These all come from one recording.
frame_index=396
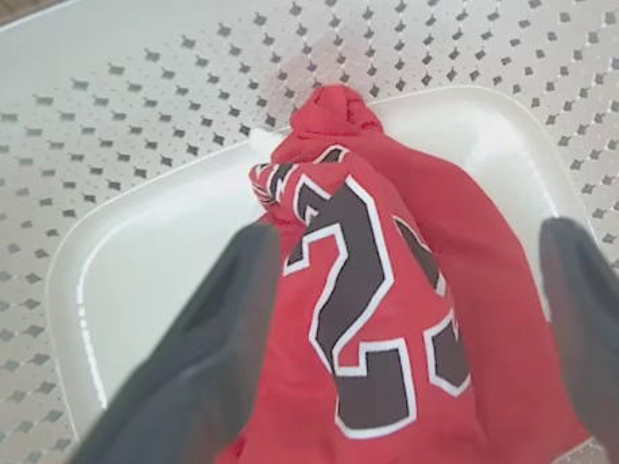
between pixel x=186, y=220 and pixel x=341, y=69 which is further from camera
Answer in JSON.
{"answer": "pixel x=186, y=220"}

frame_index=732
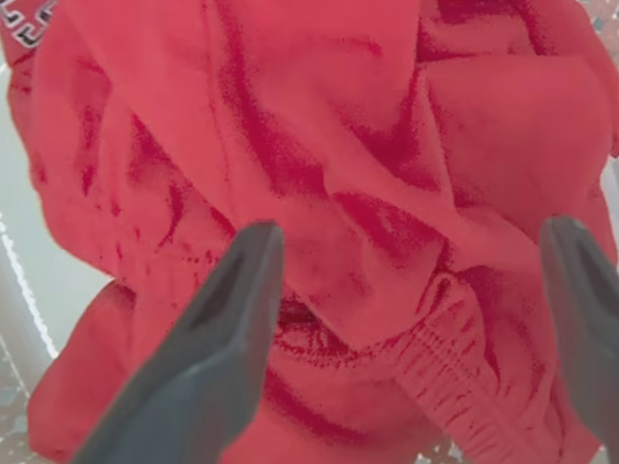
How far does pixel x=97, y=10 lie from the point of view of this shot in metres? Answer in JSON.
{"answer_m": 0.152}

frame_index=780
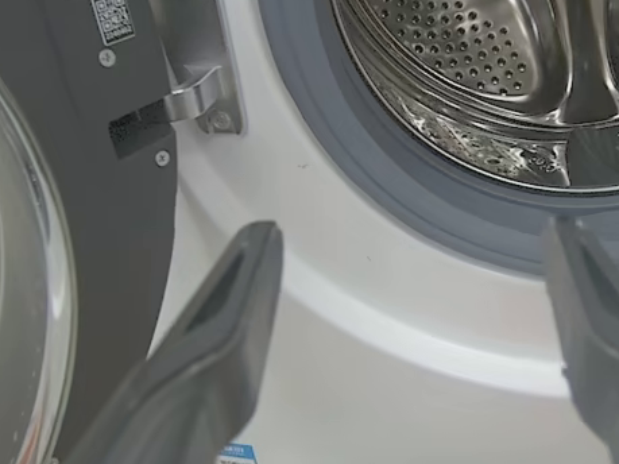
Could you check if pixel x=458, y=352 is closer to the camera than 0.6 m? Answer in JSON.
{"answer": true}

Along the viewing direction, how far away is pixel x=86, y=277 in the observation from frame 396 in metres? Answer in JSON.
{"answer_m": 0.323}

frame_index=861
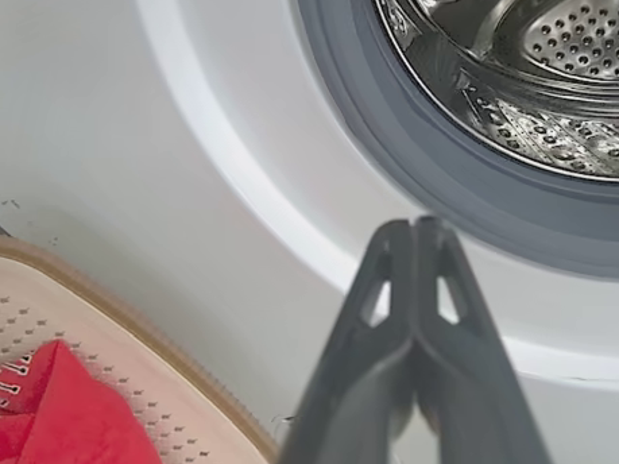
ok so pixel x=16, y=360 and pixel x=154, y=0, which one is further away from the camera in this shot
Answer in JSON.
{"answer": "pixel x=16, y=360"}

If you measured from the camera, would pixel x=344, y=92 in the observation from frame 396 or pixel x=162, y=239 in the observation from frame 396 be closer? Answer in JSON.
{"answer": "pixel x=344, y=92 in the observation from frame 396"}

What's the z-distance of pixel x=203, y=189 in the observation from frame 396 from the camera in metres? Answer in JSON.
{"answer_m": 0.338}

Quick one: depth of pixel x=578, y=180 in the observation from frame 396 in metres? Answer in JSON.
{"answer_m": 0.301}

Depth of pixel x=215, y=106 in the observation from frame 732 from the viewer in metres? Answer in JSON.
{"answer_m": 0.150}

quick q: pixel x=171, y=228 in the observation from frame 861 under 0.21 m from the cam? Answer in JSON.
{"answer": false}

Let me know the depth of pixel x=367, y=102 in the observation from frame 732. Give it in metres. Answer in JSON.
{"answer_m": 0.152}

